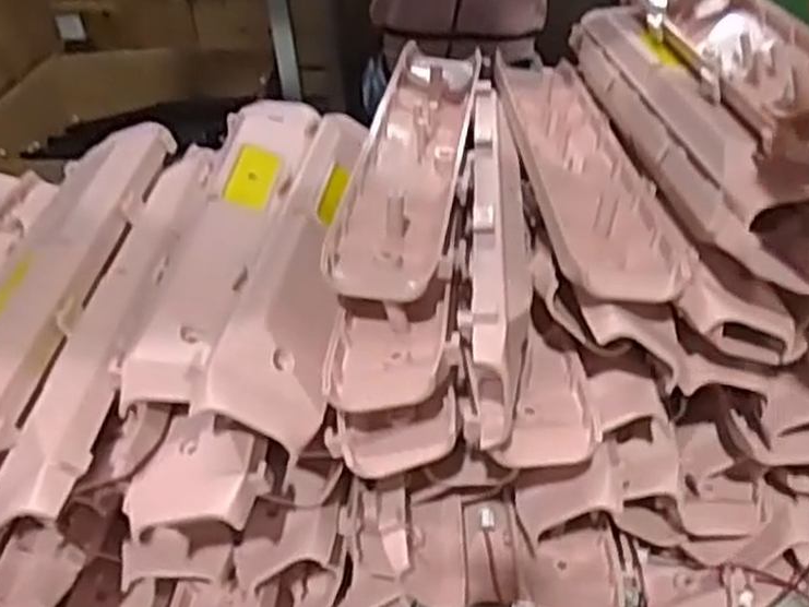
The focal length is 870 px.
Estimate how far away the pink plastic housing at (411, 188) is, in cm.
49.0
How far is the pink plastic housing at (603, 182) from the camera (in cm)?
45.9
